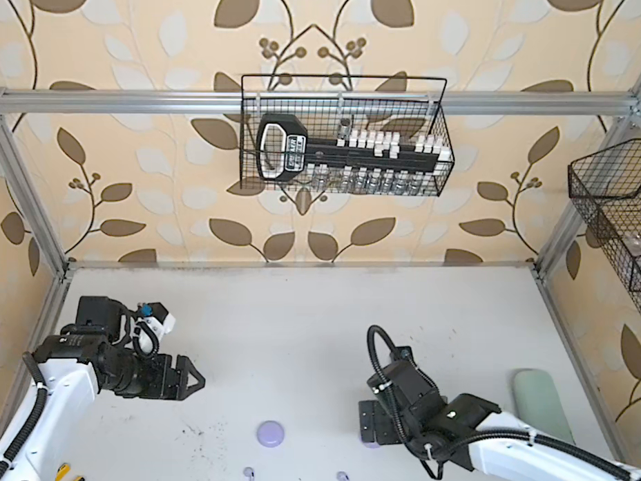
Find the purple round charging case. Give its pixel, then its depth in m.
(270, 433), 0.941 m
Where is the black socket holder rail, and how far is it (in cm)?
(286, 150), 85.0 cm
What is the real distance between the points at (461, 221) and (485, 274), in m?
0.153
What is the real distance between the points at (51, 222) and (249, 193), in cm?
46.8
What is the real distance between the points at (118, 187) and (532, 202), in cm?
90.7
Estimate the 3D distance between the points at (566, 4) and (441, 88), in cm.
22.0
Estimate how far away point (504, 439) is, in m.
0.554
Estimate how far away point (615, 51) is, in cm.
87.3
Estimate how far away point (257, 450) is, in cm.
94.0
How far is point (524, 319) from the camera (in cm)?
113.3
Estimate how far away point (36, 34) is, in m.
0.865
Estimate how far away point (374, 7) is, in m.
0.825
